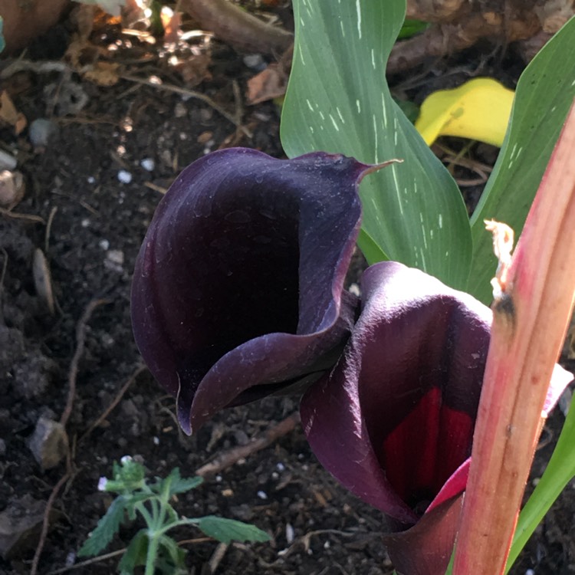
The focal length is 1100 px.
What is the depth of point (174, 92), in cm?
39.3
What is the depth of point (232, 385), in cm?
20.3
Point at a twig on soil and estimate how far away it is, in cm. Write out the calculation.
Position in the image: (78, 356)
Opposite edges: (63, 424), (92, 300)
Size in the image = sqrt((92 - 63)**2 + (424 - 300)**2) = 127 px
True size ~ 4.0 cm
Depth = focal length * true size / size in the image = 1100 * 4.0 / 127 = 34.6 cm
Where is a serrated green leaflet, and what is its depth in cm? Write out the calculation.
Position in the image: (230, 530)
Opposite edges: (194, 522), (269, 537)
Size in the image = sqrt((269 - 194)**2 + (537 - 522)**2) = 76 px
True size ~ 2.0 cm
Depth = focal length * true size / size in the image = 1100 * 2.0 / 76 = 28.9 cm
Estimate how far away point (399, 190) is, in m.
0.283
